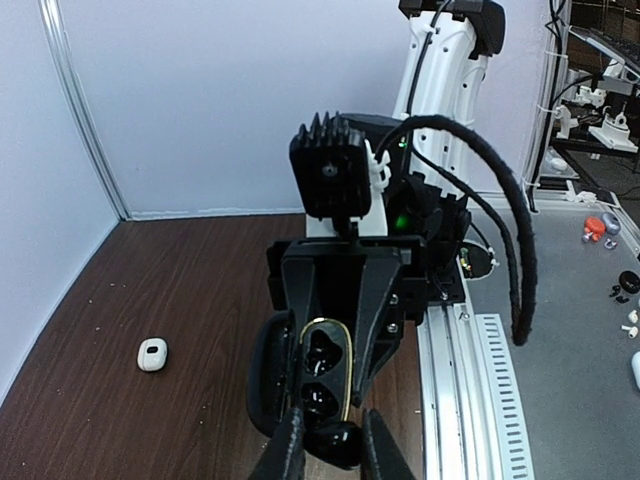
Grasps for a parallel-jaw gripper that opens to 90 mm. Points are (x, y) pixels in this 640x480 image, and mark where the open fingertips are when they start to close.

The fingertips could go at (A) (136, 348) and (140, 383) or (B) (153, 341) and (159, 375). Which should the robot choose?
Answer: B

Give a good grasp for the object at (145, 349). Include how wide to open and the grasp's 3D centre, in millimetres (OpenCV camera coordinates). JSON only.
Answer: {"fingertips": [[131, 361], [179, 357]], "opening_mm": 86, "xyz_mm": [-260, 165, 442]}

